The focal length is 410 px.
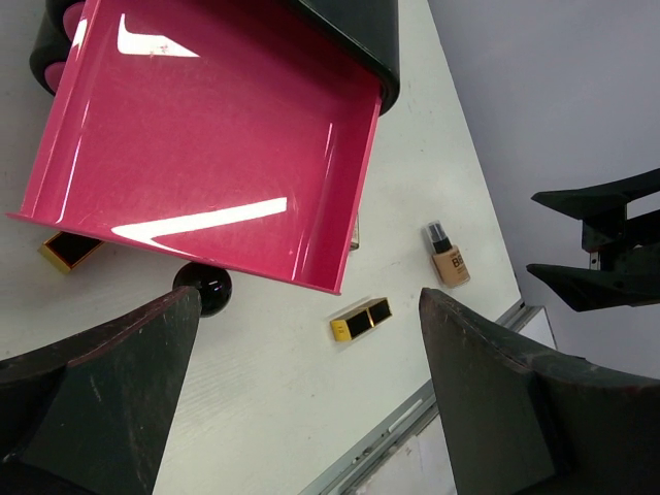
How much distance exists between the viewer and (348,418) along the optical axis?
41.3cm

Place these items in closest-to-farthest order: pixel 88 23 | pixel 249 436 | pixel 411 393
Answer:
pixel 88 23, pixel 249 436, pixel 411 393

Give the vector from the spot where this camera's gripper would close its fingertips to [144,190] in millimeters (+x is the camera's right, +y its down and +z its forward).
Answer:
(-87, -49, 60)

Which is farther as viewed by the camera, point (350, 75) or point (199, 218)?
point (350, 75)

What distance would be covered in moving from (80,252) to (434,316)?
0.767 feet

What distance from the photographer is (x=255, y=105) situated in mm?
249

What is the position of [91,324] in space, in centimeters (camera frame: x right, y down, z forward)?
(-15.8, 5.0, 27.5)

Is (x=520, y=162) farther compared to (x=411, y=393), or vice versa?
(x=520, y=162)

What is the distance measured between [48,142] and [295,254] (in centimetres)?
15.3

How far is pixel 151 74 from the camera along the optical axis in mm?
209

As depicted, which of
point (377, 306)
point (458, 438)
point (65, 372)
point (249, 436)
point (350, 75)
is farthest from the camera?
point (377, 306)

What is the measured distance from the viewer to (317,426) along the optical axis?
1.262 feet

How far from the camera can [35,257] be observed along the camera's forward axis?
0.856 ft

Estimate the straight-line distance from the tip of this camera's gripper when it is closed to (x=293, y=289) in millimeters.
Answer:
252

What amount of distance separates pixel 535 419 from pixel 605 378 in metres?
0.013

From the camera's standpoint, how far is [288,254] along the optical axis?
0.271 meters

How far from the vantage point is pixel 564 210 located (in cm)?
46.0

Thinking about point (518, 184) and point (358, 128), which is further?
point (518, 184)

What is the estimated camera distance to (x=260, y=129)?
0.253 metres

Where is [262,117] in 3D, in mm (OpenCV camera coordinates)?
(-37, -84, 253)

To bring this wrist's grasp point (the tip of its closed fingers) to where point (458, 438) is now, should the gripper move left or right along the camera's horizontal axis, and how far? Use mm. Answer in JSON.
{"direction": "right", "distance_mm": 42}

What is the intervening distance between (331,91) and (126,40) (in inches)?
5.17

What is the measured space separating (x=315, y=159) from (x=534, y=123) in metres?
0.630

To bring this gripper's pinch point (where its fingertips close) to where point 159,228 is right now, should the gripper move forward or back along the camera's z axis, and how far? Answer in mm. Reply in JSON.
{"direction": "forward", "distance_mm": 65}

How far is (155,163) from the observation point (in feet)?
0.699

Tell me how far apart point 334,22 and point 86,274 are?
0.753ft

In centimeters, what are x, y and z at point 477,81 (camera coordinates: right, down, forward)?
(30.5, -33.2, 78.7)
